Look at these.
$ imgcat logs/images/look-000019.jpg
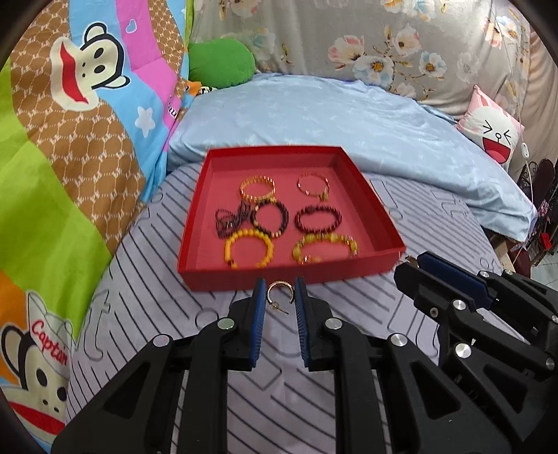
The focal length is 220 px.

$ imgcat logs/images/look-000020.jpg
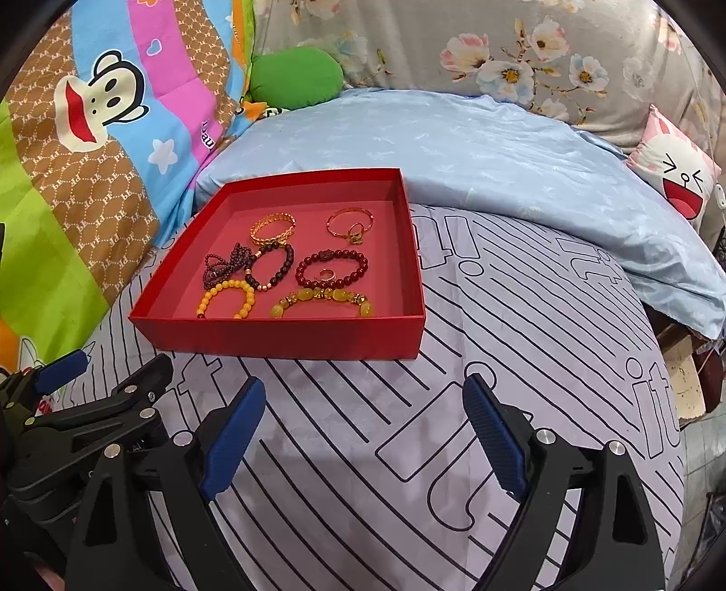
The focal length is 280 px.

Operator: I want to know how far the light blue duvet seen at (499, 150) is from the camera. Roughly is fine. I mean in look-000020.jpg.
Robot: 425 millimeters
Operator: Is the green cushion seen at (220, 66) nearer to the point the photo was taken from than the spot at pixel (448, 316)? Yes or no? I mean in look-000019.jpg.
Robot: no
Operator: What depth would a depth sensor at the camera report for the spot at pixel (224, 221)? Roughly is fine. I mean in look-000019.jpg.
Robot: 290 millimeters
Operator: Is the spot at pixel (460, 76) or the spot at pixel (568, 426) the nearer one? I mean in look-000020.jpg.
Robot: the spot at pixel (568, 426)
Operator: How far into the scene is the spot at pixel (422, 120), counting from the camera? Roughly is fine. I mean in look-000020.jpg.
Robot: 559 millimeters
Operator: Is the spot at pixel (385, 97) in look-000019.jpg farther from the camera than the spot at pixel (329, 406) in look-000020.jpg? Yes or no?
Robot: yes
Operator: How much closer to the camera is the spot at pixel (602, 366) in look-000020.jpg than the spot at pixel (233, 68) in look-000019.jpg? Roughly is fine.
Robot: 559 millimeters
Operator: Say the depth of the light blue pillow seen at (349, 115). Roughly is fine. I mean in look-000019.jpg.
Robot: 545 millimeters
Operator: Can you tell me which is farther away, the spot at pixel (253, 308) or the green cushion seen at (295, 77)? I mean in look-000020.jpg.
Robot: the green cushion seen at (295, 77)
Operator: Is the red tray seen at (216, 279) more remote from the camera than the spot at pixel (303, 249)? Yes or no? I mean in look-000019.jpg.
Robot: no
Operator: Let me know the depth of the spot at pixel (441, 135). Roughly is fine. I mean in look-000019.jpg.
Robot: 597 millimeters
